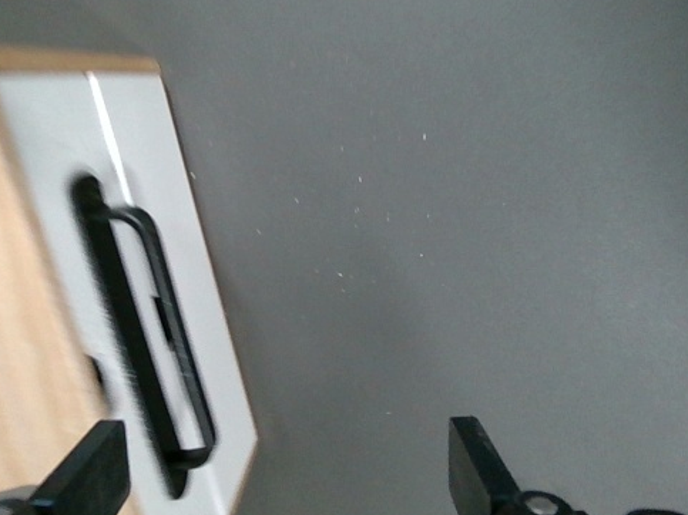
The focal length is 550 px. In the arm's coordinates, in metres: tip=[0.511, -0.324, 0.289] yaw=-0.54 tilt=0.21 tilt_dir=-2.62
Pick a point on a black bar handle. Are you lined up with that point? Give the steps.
Black bar handle: pixel (180, 333)
Going straight down, the gripper lands at: (350, 223)
Gap right in the picture ≈ -0.088 m
Gap up in the picture ≈ -0.028 m
Picture right, in the arm's axes = (cos(yaw), sin(yaw)) = (cos(-0.54), sin(-0.54)) = (0.858, -0.514)
Picture up, in the arm's axes = (-sin(yaw), cos(yaw)) = (0.514, 0.858)
Move = gap right · picture right + gap up · picture up = -0.088 · (0.858, -0.514) + (-0.028) · (0.514, 0.858) = (-0.090, 0.021) m
Target = tip + move = (0.511, -0.324) + (-0.090, 0.021) = (0.421, -0.303) m
Length of the move = √((-0.090)² + 0.021²) = 0.092 m
Lined up (within 0.02 m)? 0.092 ≥ 0.02, so no
